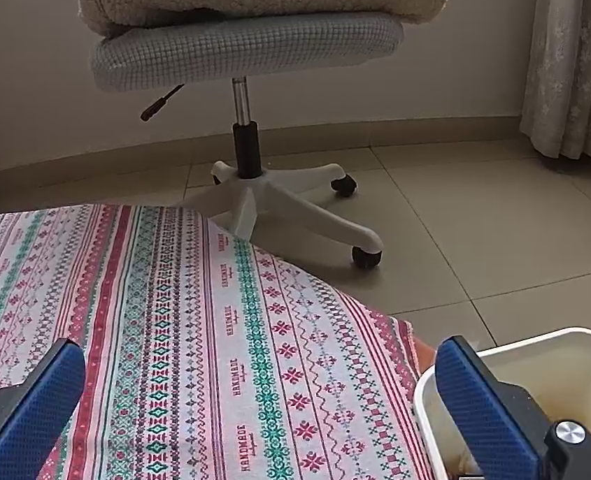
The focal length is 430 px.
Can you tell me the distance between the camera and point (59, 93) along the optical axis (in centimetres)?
115.4

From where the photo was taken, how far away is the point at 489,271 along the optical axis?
86.2cm

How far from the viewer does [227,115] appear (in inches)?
51.27

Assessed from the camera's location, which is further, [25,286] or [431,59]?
[431,59]

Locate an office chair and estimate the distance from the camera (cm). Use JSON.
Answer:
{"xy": [242, 47], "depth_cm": 50.8}

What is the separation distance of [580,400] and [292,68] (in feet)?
1.791

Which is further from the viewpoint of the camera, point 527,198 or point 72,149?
point 72,149

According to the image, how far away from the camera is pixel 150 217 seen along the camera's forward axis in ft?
1.938

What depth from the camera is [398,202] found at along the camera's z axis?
110.2 centimetres

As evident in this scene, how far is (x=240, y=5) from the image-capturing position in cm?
50.4

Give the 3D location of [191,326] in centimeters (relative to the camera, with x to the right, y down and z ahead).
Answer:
(-10.2, 8.7, 41.4)

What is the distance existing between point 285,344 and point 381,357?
0.089m

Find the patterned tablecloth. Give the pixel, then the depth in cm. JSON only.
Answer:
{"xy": [207, 396], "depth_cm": 34.4}

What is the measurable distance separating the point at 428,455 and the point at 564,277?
2.413 ft

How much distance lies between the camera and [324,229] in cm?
86.5

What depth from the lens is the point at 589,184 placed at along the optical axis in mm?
1157

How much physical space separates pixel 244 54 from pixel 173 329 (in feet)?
1.140

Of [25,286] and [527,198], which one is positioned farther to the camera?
[527,198]

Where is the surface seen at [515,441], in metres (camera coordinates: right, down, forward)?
(0.043, 0.039, 0.068)
